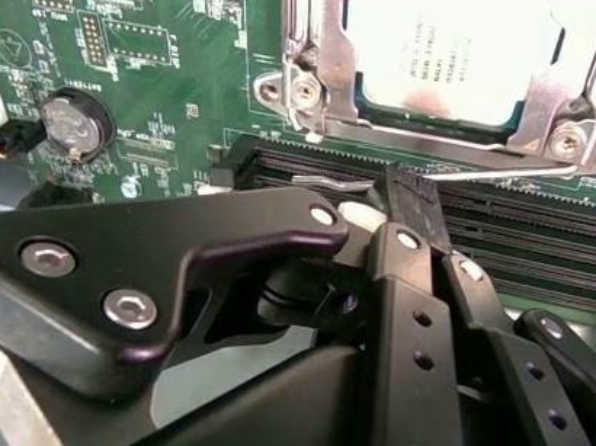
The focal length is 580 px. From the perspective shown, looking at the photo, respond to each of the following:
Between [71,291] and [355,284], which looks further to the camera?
[355,284]

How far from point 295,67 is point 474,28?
4.7 centimetres

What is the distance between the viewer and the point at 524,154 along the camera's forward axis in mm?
147

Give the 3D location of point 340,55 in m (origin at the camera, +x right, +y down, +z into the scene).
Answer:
(0.011, -0.042, 0.145)

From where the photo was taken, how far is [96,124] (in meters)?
0.189

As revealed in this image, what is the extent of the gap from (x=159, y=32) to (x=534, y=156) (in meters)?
0.109

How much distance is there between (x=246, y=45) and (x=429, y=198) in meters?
0.065

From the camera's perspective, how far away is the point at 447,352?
0.288ft

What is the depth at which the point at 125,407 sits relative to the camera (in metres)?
0.073

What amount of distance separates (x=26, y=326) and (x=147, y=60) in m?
0.120

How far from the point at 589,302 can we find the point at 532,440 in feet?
0.360

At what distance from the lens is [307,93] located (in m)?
0.157

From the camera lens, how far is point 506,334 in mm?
100

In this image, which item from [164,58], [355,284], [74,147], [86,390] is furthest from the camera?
[74,147]

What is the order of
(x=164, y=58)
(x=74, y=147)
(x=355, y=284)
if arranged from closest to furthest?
(x=355, y=284), (x=164, y=58), (x=74, y=147)

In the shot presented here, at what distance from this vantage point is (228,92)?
0.564 feet

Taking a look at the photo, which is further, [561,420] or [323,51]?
[323,51]

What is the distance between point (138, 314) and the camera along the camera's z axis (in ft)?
0.245

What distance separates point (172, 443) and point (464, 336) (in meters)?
0.062

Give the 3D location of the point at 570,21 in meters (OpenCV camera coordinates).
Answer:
(0.060, -0.045, 0.123)

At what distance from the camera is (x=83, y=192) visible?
217mm

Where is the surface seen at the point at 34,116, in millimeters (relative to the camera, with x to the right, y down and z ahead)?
(-89, -36, 204)

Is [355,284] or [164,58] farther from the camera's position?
[164,58]
